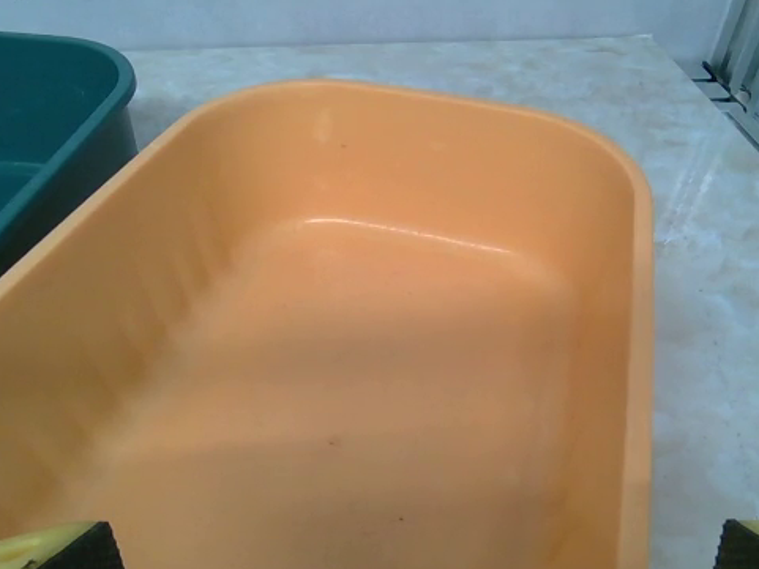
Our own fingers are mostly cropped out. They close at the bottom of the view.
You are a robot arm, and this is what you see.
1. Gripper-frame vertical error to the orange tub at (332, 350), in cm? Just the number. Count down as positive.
3.7
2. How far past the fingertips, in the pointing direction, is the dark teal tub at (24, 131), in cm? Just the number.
23.0
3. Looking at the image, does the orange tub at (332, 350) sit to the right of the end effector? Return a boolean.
false
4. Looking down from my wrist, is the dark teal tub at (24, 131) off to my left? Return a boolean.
true
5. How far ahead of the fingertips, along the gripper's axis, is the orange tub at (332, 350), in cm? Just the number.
13.1
